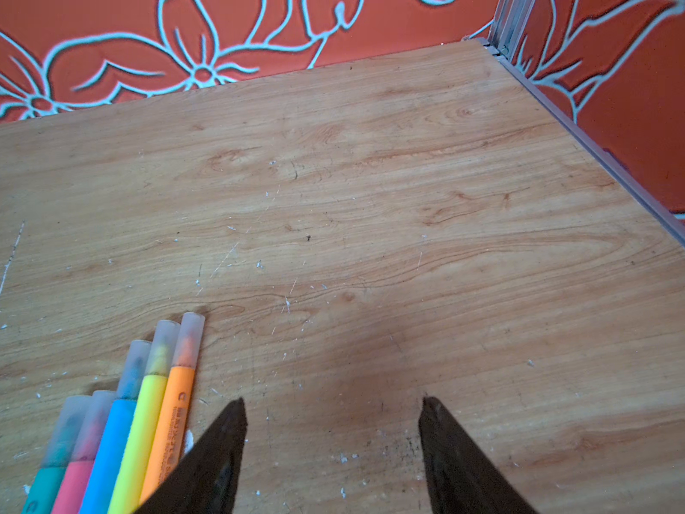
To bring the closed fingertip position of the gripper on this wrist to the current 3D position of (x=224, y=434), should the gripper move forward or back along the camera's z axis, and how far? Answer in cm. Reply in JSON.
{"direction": "back", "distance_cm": 1.9}

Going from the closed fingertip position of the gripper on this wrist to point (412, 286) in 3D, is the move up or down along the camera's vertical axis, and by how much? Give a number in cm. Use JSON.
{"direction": "up", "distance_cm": 2.7}

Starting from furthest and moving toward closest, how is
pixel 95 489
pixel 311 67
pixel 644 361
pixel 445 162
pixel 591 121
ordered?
1. pixel 311 67
2. pixel 591 121
3. pixel 445 162
4. pixel 644 361
5. pixel 95 489

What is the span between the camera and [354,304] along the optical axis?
0.218m

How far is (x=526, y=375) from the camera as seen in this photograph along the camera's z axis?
0.621 ft

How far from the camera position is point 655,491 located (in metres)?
0.159

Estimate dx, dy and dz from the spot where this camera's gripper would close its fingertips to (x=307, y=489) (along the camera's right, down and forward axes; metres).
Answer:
(-0.016, 0.074, 0.068)

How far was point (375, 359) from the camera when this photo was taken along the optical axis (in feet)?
0.649

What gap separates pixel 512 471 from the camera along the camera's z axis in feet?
0.540

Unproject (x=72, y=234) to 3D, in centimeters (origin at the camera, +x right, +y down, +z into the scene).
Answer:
(-25.9, -2.0, 26.6)

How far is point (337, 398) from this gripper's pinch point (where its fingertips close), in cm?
9.8

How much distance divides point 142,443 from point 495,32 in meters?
0.622

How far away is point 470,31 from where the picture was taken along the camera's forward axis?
444mm

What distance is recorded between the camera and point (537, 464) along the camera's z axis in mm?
166

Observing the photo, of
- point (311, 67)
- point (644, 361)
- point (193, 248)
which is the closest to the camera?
point (644, 361)

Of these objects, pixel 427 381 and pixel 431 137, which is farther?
pixel 431 137

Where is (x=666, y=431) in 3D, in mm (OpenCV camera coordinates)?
(184, 92, 172)

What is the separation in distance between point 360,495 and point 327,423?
0.037 meters

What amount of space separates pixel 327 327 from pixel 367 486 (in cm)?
8.9

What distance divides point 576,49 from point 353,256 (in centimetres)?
39.3

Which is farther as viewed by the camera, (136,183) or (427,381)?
(136,183)

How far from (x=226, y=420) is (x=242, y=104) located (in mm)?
376

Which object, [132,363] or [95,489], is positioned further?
[132,363]

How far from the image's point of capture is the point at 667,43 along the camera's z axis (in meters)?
0.278

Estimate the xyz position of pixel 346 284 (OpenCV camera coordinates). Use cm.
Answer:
(0.2, 2.0, 22.7)

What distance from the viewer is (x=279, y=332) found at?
210 mm

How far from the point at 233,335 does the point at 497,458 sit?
7.10 inches
